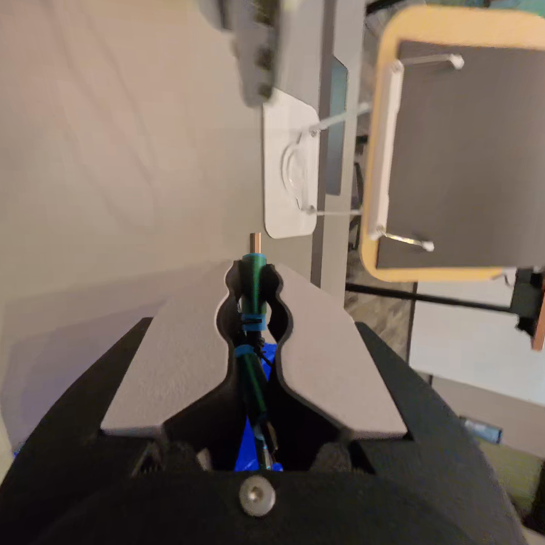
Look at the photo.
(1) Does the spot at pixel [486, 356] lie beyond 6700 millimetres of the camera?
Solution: No
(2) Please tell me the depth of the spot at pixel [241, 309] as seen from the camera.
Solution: 12.3 centimetres
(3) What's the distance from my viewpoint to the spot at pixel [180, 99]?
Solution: 34.9 centimetres
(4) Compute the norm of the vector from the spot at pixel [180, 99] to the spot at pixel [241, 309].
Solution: 32.4 centimetres
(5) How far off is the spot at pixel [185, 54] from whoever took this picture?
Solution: 34.9 centimetres
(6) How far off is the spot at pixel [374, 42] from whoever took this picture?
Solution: 242.7 centimetres
